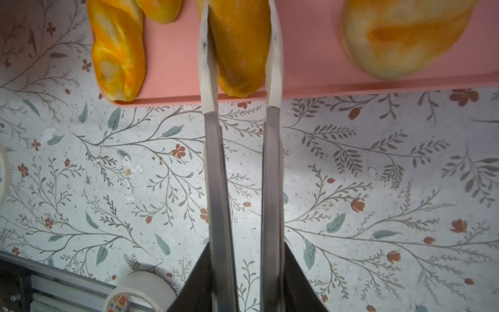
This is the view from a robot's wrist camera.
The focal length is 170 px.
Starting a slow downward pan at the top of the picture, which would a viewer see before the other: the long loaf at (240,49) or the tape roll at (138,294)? the long loaf
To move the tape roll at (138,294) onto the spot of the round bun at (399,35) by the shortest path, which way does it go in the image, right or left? right
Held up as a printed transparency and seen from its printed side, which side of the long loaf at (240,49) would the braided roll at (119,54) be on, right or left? left
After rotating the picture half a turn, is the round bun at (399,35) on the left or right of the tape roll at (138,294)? left
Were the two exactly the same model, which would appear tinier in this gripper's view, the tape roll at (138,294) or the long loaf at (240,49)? the tape roll
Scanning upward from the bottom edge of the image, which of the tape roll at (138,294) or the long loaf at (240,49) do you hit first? the tape roll
